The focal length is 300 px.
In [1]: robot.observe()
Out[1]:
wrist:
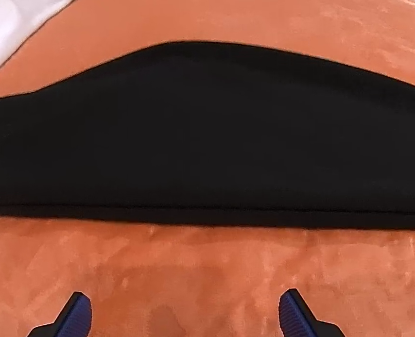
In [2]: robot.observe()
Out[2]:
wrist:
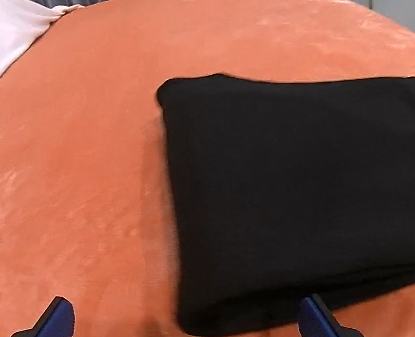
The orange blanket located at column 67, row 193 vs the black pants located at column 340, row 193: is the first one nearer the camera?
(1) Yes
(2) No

2

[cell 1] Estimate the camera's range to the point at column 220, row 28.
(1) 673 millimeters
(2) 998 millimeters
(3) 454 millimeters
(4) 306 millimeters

3

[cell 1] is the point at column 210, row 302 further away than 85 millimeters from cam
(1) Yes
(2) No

1

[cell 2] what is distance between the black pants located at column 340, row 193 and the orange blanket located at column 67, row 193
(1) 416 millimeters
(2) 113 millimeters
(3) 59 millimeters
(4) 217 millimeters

4

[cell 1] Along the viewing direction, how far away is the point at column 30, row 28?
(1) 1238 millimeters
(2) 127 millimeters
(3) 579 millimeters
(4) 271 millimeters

3

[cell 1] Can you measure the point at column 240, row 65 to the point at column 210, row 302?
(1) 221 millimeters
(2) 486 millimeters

1

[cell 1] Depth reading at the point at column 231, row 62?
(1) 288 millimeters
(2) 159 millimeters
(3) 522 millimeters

1

